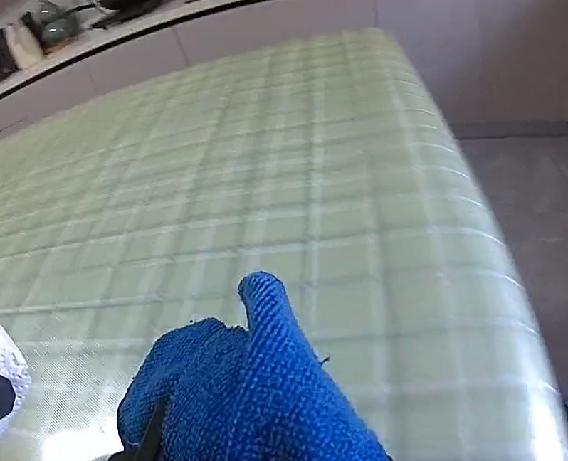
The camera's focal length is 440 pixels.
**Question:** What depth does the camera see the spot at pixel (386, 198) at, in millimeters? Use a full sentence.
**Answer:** In this image, the depth of the spot at pixel (386, 198) is roughly 280 mm.

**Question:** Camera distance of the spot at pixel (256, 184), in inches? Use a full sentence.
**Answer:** In this image, the depth of the spot at pixel (256, 184) is roughly 12.9 in.

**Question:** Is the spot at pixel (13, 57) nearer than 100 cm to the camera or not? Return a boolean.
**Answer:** false

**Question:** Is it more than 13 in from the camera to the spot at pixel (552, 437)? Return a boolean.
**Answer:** false

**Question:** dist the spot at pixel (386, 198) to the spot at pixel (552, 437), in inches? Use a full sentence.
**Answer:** The Euclidean distance from the spot at pixel (386, 198) to the spot at pixel (552, 437) measures 6.9 in.

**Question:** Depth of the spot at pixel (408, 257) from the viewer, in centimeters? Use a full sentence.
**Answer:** Relative to the camera, the spot at pixel (408, 257) sits at a depth of 23.7 cm.

